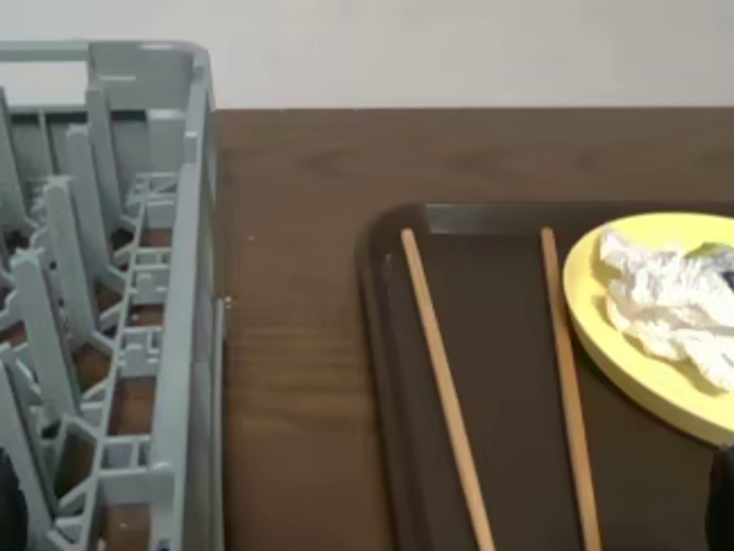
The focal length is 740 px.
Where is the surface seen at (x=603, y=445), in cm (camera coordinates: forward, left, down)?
(31.9, -10.1, 7.2)

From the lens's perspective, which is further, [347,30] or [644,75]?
[644,75]

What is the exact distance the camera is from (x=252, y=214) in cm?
46.6

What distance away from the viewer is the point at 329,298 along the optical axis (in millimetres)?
398

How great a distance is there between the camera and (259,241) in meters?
0.44

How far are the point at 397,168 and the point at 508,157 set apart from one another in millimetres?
87

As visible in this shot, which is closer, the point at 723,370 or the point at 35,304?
the point at 35,304

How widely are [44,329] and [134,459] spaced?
0.06m

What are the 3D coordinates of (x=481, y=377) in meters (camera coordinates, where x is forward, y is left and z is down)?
(0.349, -0.054, 0.047)

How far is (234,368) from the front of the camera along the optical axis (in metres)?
0.35

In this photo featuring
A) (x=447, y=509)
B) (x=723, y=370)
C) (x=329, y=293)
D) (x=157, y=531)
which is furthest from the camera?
(x=329, y=293)

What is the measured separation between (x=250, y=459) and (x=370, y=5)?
0.39 metres

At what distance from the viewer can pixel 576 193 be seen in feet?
1.66

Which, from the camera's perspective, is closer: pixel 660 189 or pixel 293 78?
pixel 660 189

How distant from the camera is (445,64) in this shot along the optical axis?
1.957 ft

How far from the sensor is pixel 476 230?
449 mm

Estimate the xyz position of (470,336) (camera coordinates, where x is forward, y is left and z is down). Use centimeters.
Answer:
(37.1, -5.1, 3.0)

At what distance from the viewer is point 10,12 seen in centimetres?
53.3

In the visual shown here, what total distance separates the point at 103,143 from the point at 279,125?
0.16 m

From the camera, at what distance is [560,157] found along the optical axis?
547mm

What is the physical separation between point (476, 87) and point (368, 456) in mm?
391

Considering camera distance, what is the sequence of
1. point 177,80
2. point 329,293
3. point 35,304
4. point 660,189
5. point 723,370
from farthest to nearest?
1. point 660,189
2. point 177,80
3. point 329,293
4. point 723,370
5. point 35,304

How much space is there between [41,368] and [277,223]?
19.9 cm
